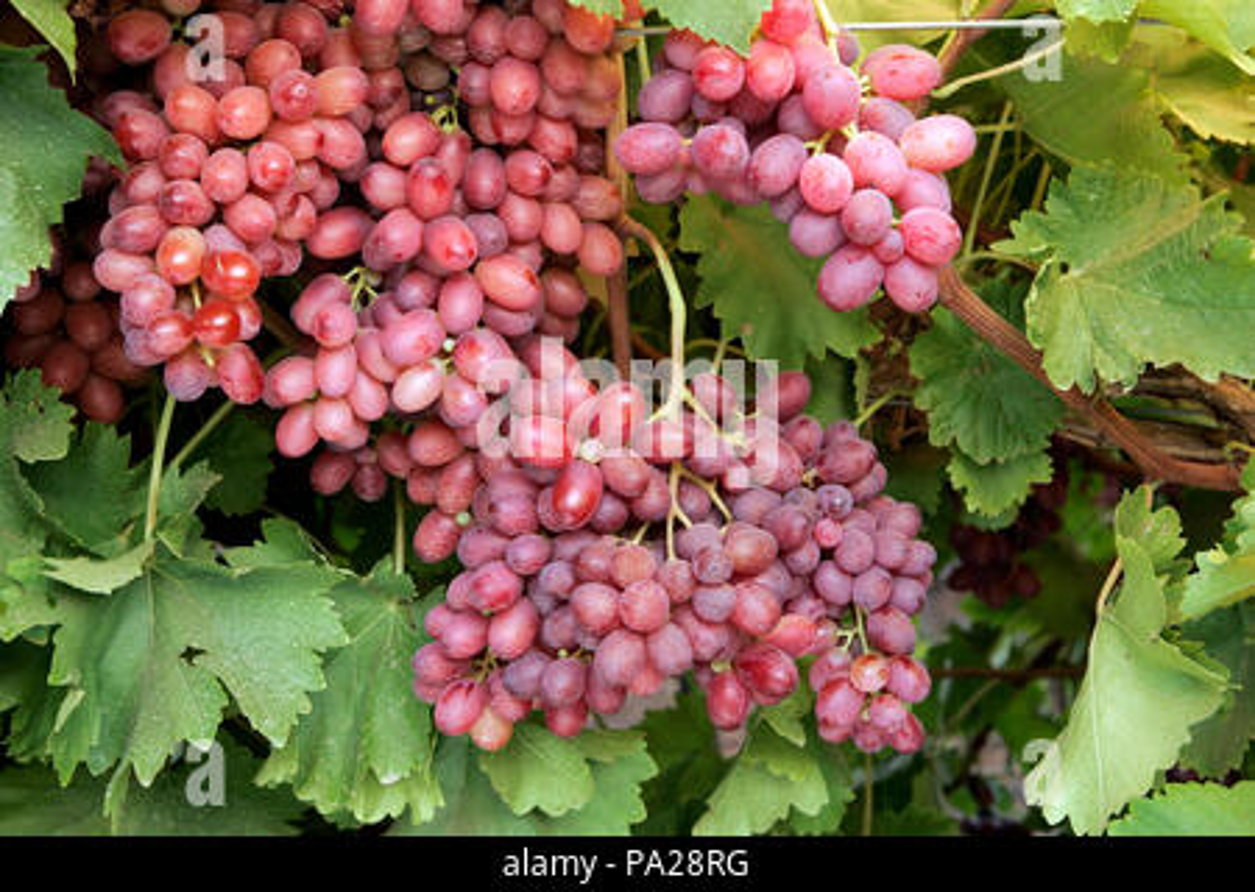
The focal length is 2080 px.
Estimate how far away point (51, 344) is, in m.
0.76
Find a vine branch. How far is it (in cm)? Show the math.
Position in the image: (1077, 397)
Edge pixels: (941, 288), (1239, 489)
Apparent size = sqrt((1239 - 941)^2 + (489 - 288)^2) = 359 px
Physical size: about 14.0 cm
Depth = focal length * physical size / apparent size = 2080 * 14.0 / 359 = 81.1 cm
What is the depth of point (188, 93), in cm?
70.9
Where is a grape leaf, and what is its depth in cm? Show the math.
Position in the image: (1122, 706)
Edge pixels: (1077, 832), (1139, 494)
Apparent size = sqrt((1139 - 1077)^2 + (832 - 494)^2) = 344 px
Physical size: about 12.4 cm
Depth = focal length * physical size / apparent size = 2080 * 12.4 / 344 = 75.0 cm
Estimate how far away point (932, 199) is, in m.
0.70
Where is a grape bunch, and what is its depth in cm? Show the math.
Position in the image: (679, 572)
Edge pixels: (422, 550), (935, 556)
Apparent size = sqrt((935 - 422)^2 + (556 - 550)^2) = 513 px
Physical size: about 18.0 cm
Depth = focal length * physical size / apparent size = 2080 * 18.0 / 513 = 73.0 cm
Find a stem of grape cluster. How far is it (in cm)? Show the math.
Position in the image: (676, 313)
Edge pixels: (648, 227), (679, 408)
Apparent size = sqrt((679 - 648)^2 + (408 - 227)^2) = 184 px
Physical size: about 6.5 cm
Depth = focal length * physical size / apparent size = 2080 * 6.5 / 184 = 73.5 cm
